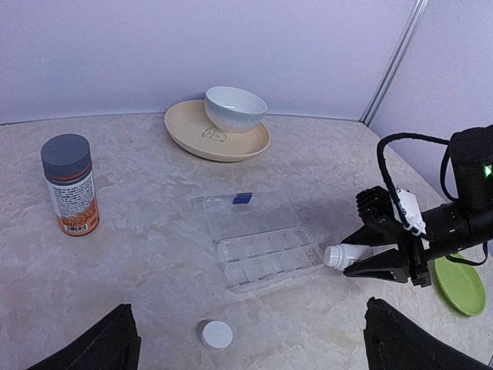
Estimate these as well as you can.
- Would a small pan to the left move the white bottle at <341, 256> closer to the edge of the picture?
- yes
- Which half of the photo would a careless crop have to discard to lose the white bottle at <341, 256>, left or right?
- right
